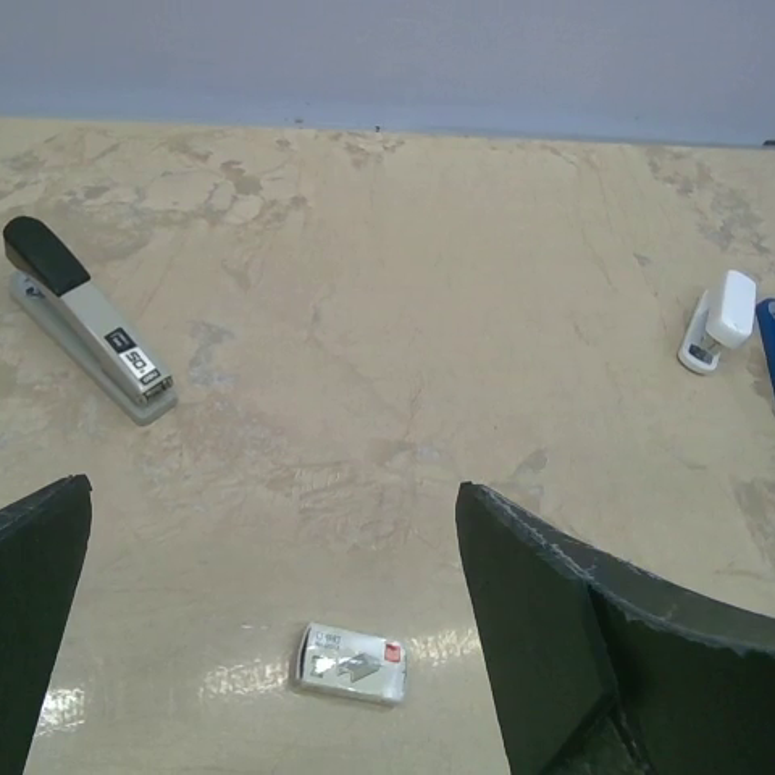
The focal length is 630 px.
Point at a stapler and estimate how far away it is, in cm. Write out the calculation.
Pixel: (55, 289)
Endpoints: (4, 231), (162, 412)
Apparent size = sqrt((162 - 4)**2 + (412 - 231)**2) = 240 px
Actual size ~ 14.9 cm
Depth = focal length * actual size / apparent size = 630 * 14.9 / 240 = 39.1 cm
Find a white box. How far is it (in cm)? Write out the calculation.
Pixel: (346, 662)
Endpoints: (300, 653), (406, 675)
Apparent size = sqrt((406 - 300)**2 + (675 - 653)**2) = 108 px
Actual size ~ 5.7 cm
Depth = focal length * actual size / apparent size = 630 * 5.7 / 108 = 33.2 cm
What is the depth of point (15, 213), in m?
0.479
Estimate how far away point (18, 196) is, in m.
0.490
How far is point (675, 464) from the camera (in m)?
0.461
